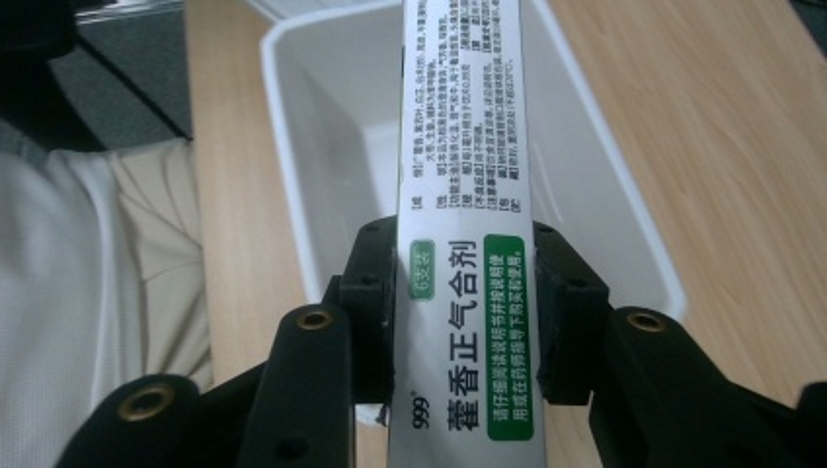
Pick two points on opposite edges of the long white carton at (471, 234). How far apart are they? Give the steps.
Physical size: about 2.8 cm
Endpoints: (398, 234), (531, 234)
Size in pixels = 531 - 398 = 133 px
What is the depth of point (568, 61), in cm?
24.7
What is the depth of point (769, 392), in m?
0.32
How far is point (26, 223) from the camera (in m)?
0.33
